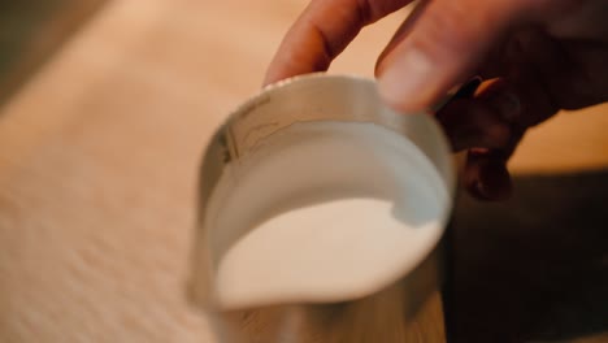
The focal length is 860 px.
Input: Am I right that point (486,133) is closer to the camera than point (282,165), or not? Answer yes or no.
Output: No
Input: Am I right that the white milk inside pitcher located at (322,215) is closer to the camera than point (396,290), or not? Answer yes or no.
Output: No
Input: What's the length of the vector from the white milk inside pitcher located at (322,215) to point (282,165)? [centimetres]
Output: 2.0 cm
Input: Point (396,290) and point (486,133): distance? [centimetres]
Output: 11.9 cm
Input: What depth does the camera see point (298,112) at? [centimetres]
Output: 25.1 cm
